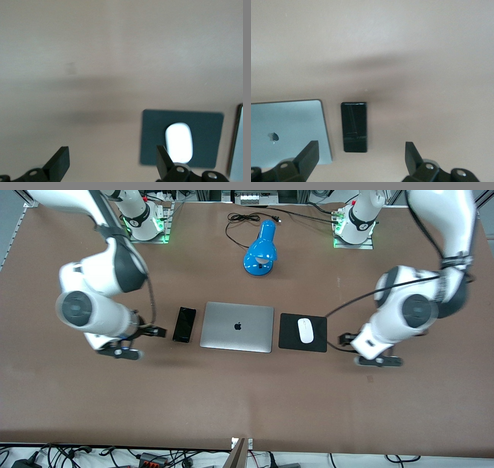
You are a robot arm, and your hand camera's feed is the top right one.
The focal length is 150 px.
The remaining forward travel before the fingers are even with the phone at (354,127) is 24.6 cm.
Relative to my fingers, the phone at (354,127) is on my left.
